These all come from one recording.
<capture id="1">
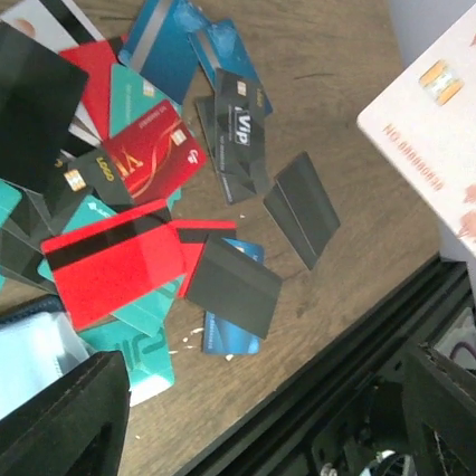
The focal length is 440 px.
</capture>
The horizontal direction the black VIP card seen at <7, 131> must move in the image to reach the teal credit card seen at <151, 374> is right.
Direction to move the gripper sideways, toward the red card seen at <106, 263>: left.
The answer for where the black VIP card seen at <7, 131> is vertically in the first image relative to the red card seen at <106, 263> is up.
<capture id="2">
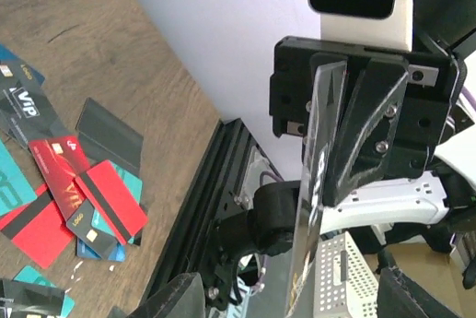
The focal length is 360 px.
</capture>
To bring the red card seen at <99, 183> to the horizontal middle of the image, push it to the right.
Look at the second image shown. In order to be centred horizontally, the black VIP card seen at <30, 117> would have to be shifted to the right.
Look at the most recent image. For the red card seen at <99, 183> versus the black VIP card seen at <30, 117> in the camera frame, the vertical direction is down.
